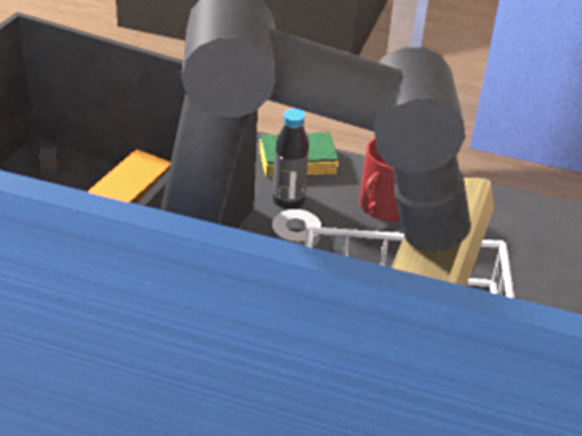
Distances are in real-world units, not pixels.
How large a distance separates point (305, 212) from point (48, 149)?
0.412 meters

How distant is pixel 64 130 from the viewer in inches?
65.13

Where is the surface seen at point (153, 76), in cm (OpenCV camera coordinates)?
(-19.7, -20.2, 151.1)

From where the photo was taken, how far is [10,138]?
1634mm

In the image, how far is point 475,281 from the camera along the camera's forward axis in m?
1.474

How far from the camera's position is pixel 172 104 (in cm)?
152.7

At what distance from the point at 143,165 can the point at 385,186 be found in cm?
35.0

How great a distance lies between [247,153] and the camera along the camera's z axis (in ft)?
4.887

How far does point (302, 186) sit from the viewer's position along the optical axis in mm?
1572

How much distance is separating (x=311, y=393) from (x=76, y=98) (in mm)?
969

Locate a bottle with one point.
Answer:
[291,162]

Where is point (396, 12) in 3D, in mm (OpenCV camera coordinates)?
(267, -520, 2704)

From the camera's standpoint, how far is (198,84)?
2.414 feet

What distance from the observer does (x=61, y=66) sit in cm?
157.8
